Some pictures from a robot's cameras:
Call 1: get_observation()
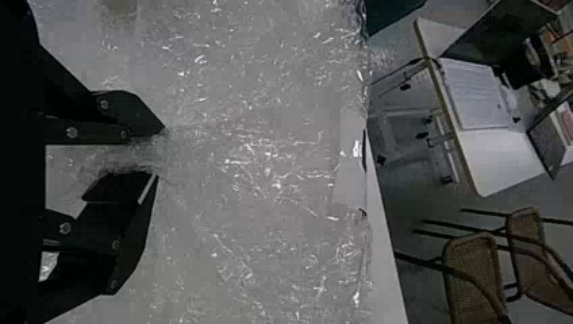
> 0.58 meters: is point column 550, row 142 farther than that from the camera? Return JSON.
{"value": true}
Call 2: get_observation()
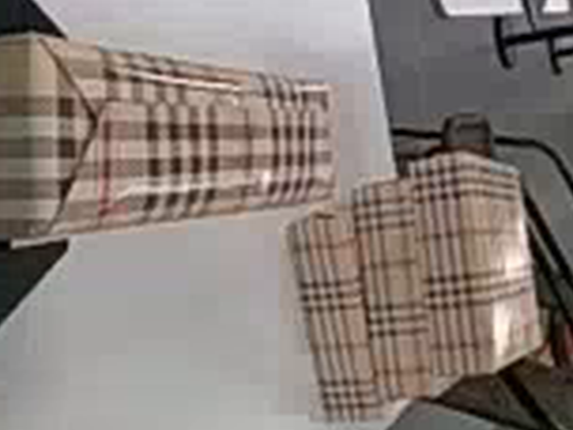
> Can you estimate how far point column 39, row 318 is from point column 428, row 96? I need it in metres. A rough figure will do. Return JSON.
{"value_m": 3.0}
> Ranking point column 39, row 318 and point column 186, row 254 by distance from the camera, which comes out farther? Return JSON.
{"value": "point column 186, row 254"}
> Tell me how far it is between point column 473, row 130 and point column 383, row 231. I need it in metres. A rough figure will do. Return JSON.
{"value_m": 1.7}
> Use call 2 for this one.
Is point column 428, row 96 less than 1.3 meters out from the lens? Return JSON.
{"value": false}
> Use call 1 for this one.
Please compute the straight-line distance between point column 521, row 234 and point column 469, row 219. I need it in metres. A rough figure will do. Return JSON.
{"value_m": 0.6}
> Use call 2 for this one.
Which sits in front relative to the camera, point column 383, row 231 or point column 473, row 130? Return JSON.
{"value": "point column 383, row 231"}
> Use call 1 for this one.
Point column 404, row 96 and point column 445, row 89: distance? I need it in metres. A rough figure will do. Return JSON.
{"value_m": 1.1}
